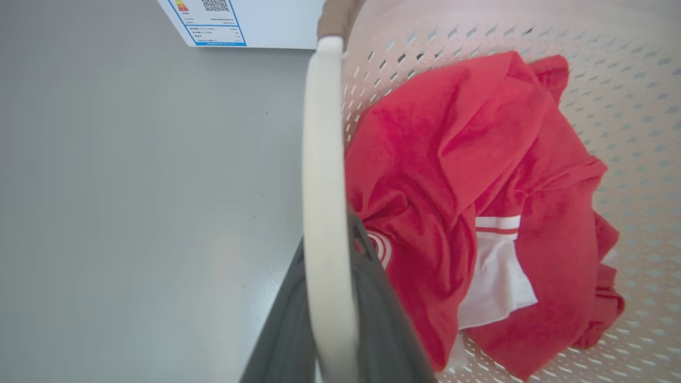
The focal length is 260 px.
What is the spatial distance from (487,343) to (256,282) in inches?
6.88

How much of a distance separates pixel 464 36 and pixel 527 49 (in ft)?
0.157

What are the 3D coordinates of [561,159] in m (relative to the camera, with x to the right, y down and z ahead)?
(0.134, -0.015, 0.153)

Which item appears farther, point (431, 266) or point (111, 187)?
point (111, 187)

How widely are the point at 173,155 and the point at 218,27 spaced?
11.3cm

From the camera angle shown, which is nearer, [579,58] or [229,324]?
[579,58]

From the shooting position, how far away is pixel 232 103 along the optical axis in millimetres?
231

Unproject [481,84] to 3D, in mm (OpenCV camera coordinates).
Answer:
(82, -57, 148)

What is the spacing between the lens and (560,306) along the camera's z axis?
15.3cm

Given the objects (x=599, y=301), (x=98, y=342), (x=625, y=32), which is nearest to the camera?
(x=625, y=32)

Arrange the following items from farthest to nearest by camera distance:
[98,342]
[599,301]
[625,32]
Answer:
[98,342] > [599,301] > [625,32]

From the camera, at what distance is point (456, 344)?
0.175m

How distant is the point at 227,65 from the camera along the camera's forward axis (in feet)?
0.769

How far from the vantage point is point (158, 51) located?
0.754 ft

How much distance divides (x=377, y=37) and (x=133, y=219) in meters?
0.231

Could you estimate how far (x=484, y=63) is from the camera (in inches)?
5.99

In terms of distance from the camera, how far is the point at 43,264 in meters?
0.204

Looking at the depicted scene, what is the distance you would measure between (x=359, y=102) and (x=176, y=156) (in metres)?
0.165

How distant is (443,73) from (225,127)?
0.582 ft

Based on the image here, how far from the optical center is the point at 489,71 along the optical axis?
0.494 ft

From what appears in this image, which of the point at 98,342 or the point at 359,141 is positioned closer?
the point at 359,141

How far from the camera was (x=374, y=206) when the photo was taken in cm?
16.6

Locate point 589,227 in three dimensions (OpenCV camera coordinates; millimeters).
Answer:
(154, 27, 155)
